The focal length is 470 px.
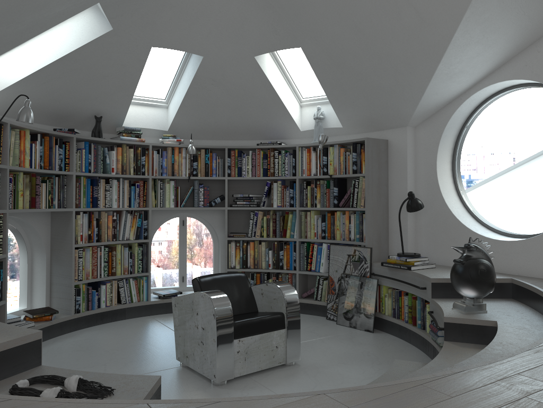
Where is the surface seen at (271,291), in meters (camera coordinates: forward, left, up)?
(3.99, 0.00, -0.86)

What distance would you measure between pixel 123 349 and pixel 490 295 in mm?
3295

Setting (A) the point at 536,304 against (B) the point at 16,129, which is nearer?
(A) the point at 536,304

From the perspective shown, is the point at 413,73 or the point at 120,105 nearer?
the point at 413,73

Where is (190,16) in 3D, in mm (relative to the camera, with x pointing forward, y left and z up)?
(4629, 796, 1702)

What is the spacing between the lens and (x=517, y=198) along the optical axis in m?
22.4

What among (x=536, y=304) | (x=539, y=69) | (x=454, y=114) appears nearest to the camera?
(x=536, y=304)

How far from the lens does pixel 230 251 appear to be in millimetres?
5916

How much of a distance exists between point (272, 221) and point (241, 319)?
7.62 ft

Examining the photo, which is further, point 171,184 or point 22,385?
point 171,184

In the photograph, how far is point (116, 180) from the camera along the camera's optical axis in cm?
543

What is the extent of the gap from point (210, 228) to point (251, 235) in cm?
70

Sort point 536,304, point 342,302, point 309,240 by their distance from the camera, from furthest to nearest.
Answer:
point 309,240 → point 342,302 → point 536,304

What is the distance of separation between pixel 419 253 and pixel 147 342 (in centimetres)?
282

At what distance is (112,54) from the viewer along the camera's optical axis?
181 inches

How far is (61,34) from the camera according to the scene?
13.8 feet

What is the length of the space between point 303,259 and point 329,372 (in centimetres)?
209

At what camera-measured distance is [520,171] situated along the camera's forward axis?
22.3 meters

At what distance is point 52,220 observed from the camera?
16.6ft

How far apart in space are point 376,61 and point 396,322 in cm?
256

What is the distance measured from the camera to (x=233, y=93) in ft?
18.2

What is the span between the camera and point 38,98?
458 cm

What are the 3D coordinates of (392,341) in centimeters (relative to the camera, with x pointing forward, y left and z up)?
(454, -117, -147)
